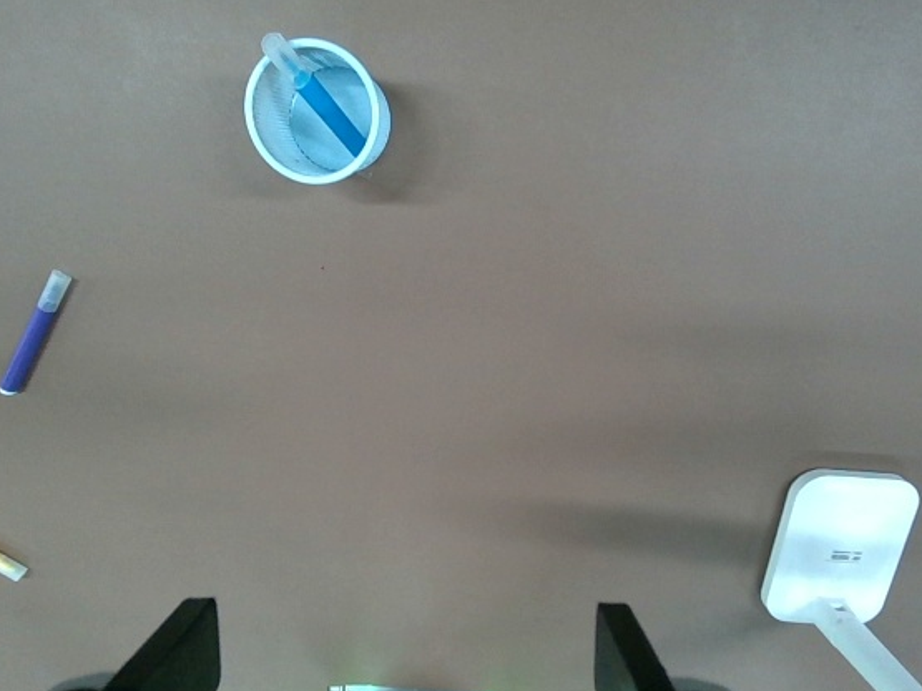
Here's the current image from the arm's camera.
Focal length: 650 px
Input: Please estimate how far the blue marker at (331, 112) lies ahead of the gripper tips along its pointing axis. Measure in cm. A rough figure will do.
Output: Estimated 32 cm.
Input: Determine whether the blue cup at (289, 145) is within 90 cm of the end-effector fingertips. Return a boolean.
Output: True
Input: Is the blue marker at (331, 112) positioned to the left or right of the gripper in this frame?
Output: Going by the photo, left.
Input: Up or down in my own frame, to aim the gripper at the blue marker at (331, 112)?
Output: You'd move up.
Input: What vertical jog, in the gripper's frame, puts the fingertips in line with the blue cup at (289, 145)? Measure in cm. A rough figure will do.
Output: The gripper should go 20 cm up.
